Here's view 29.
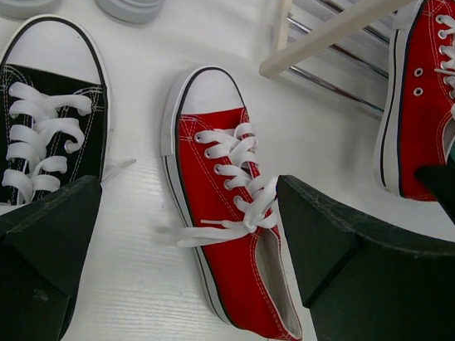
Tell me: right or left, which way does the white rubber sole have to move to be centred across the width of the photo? right
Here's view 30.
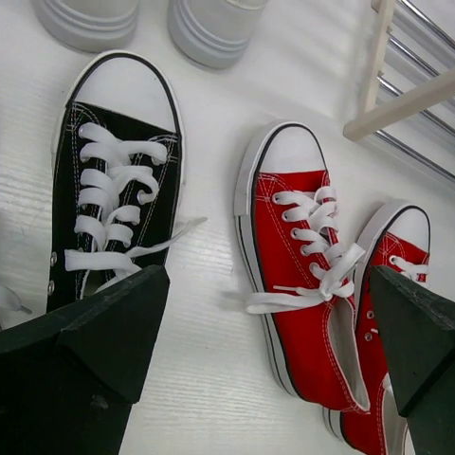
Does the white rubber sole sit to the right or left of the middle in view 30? left
